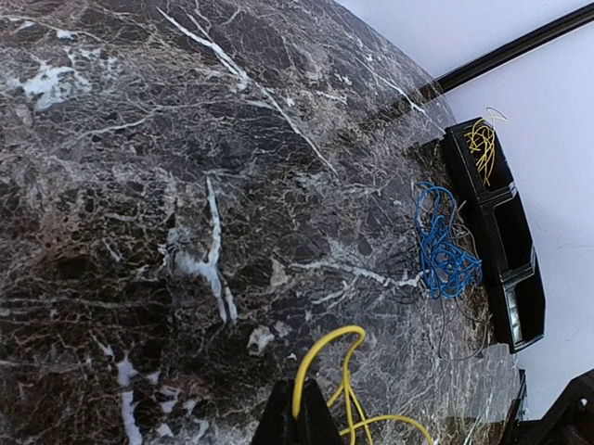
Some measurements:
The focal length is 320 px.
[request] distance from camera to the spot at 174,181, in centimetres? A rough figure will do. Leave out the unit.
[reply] 14
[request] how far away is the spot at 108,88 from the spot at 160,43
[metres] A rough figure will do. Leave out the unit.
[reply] 0.05
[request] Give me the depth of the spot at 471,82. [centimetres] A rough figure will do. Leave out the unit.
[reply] 64
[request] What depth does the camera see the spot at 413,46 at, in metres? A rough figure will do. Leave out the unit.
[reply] 0.54
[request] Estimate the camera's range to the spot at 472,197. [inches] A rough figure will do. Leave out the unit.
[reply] 16
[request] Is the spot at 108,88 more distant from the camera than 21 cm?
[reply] No.
